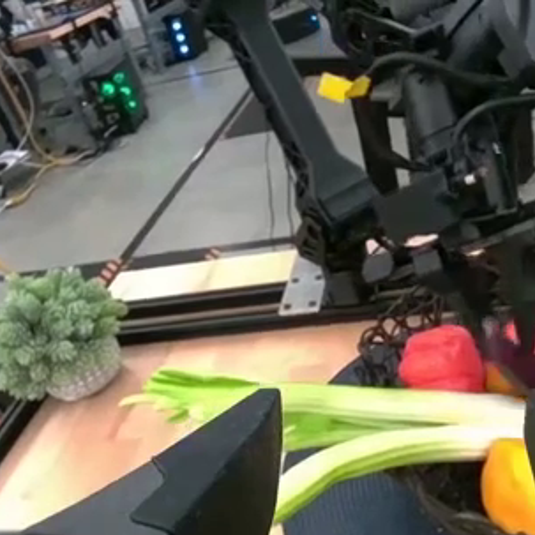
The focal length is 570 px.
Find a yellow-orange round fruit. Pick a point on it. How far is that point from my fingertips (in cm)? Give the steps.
Where the fingertips would meet: pixel (402, 423), depth ~ 11.0 cm
Yellow-orange round fruit: pixel (511, 497), depth ~ 35.4 cm
Ahead = object depth - fingertip depth = 35.4 - 11.0 = 24.4 cm
Right of the fingertips ~ 9.0 cm
Down from the fingertips ~ 8.9 cm
Straight-line distance = sqrt(ahead**2 + right**2 + down**2) = sqrt(24.4**2 + 9.0**2 + 8.9**2) = 27.5 cm
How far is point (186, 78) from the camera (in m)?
5.408
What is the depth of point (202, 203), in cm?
323.8
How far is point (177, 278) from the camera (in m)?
0.812
